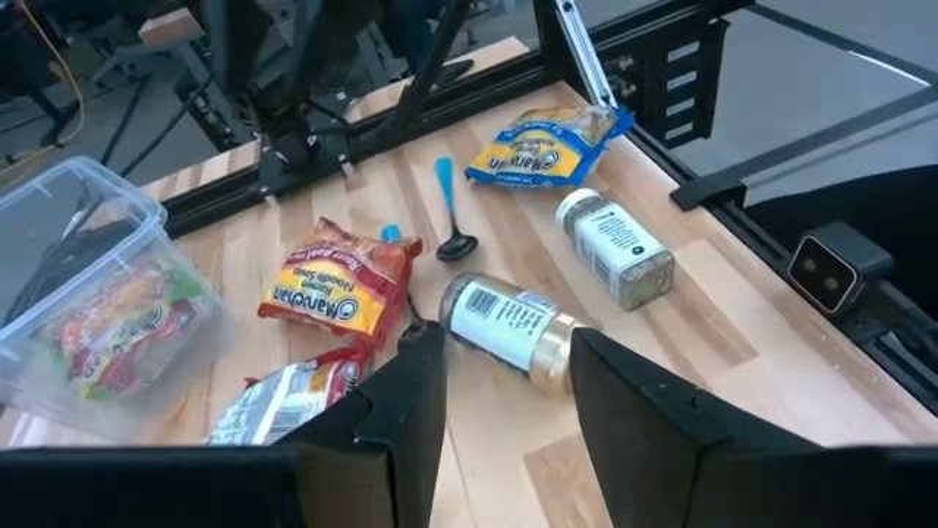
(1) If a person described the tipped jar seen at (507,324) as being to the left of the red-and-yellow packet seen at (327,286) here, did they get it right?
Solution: no
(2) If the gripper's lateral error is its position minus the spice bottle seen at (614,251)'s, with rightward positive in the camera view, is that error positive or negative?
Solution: negative
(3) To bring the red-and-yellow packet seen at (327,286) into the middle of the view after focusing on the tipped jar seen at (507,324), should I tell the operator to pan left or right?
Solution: left
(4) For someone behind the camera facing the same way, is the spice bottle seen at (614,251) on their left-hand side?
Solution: no
